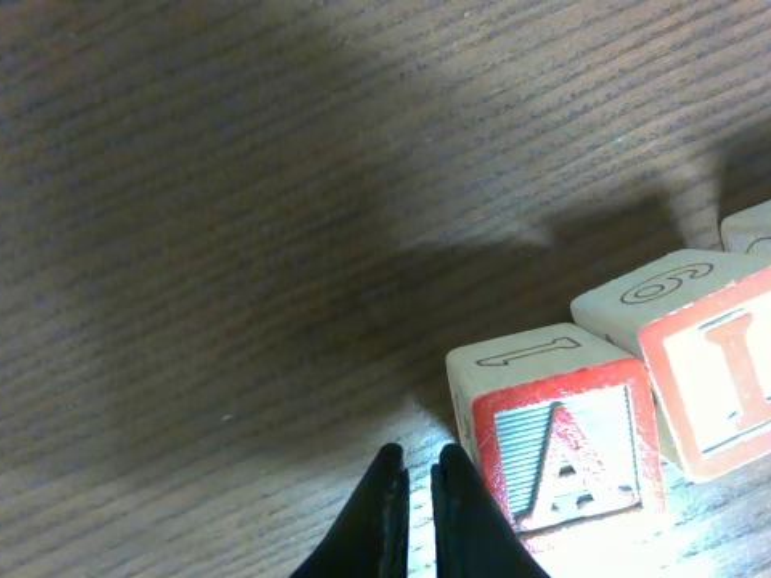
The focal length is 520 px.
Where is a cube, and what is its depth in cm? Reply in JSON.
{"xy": [710, 312], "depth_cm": 8.4}
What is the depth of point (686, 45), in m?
0.108
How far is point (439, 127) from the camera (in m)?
0.106
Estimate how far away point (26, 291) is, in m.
0.103
